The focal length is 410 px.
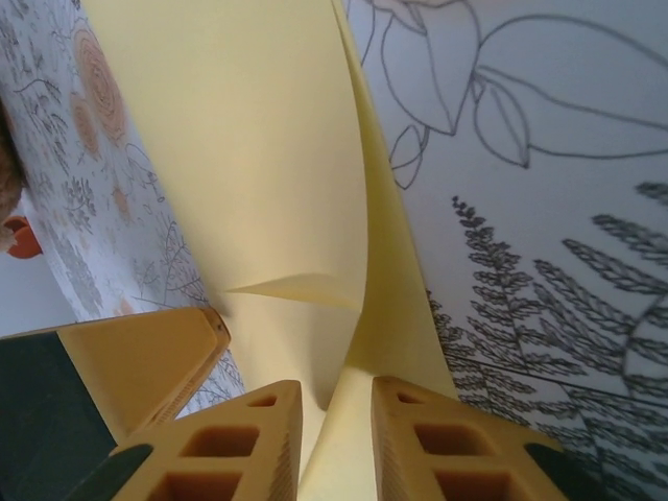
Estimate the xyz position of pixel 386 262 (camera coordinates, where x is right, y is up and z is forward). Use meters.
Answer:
(0.010, -0.002, 0.076)

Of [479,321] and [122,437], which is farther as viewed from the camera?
[122,437]

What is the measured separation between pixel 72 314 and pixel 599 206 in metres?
0.726

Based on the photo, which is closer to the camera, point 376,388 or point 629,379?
point 629,379

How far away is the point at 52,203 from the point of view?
0.327m

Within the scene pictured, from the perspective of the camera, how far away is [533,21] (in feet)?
0.148

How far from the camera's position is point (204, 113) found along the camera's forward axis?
10.3 centimetres

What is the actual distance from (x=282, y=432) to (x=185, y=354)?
0.224ft

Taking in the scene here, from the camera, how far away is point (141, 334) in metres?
0.120

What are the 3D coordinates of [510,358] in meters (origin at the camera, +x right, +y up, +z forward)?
(0.028, -0.017, 0.064)

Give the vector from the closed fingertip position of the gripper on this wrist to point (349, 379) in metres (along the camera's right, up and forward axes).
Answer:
(0.003, 0.003, 0.006)

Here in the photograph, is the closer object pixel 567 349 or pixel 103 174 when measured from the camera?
pixel 567 349

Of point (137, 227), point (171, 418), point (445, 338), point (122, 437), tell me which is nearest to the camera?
point (445, 338)

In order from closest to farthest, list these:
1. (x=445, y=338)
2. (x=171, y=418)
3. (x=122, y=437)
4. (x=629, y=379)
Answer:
(x=629, y=379), (x=445, y=338), (x=122, y=437), (x=171, y=418)

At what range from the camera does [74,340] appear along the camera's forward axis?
10.9 centimetres

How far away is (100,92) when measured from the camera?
0.500ft

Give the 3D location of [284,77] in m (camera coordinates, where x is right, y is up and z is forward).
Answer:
(-0.010, 0.032, 0.077)

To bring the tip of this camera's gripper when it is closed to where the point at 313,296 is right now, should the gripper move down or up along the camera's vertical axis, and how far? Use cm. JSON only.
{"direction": "up", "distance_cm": 2.3}

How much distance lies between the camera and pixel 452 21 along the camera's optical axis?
5.1 centimetres

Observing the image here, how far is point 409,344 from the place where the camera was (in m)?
0.080

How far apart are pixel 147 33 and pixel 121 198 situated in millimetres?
95

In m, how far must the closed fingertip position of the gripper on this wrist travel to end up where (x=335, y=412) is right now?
0.018

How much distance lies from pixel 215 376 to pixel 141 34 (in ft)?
0.445

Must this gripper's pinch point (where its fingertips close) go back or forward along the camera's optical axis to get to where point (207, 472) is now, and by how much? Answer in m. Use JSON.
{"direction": "back", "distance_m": 0.035}

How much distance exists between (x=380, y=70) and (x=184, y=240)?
4.26 inches

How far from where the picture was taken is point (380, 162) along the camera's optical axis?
68mm
